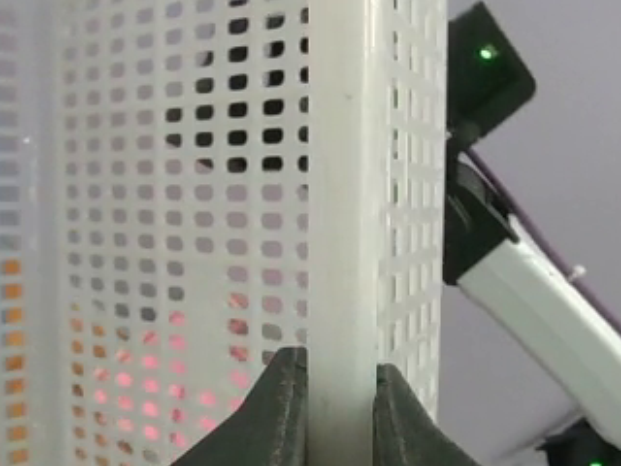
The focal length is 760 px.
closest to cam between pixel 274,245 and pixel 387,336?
pixel 387,336
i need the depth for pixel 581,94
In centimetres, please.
75.9
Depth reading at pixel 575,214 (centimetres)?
80.9
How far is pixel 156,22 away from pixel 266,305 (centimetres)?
11.5
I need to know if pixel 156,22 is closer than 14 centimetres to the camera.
No
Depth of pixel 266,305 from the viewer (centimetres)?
26.3
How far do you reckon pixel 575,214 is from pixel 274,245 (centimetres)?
61.8
